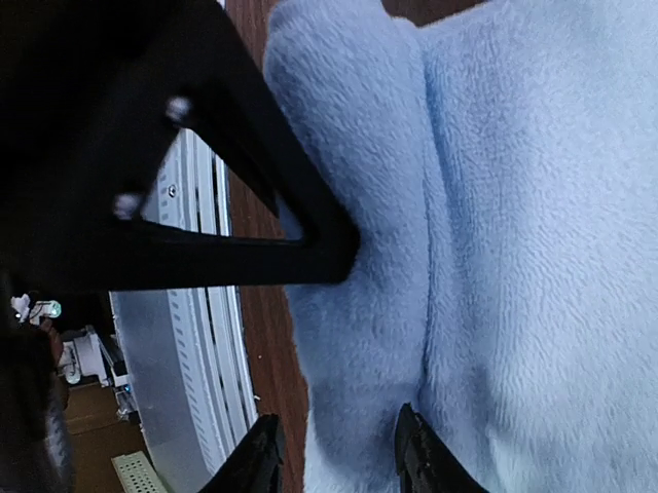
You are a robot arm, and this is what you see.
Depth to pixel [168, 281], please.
approx. 2.5 in
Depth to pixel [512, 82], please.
approx. 3.1 in
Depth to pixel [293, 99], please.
approx. 3.1 in
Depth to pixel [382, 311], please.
approx. 3.7 in
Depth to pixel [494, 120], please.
approx. 3.3 in
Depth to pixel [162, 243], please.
approx. 2.4 in
